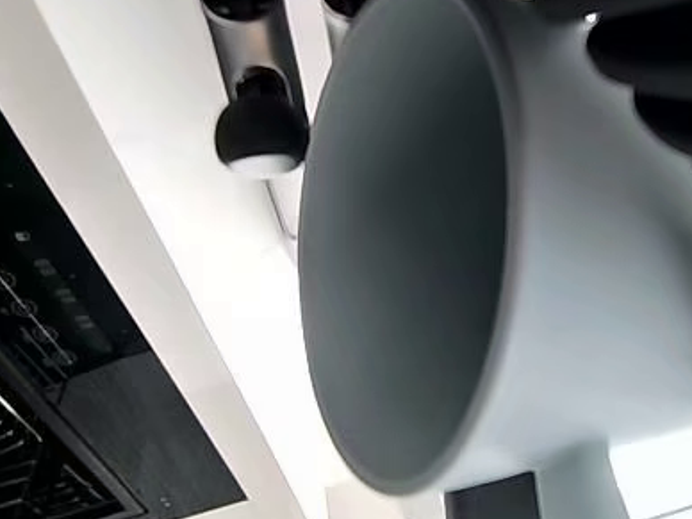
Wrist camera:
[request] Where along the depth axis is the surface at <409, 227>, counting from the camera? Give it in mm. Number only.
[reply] 132
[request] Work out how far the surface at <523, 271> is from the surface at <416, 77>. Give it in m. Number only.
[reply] 0.059
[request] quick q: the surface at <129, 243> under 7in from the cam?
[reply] nope
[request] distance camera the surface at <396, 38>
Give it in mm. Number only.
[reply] 103
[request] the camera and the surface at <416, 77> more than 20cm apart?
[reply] nope
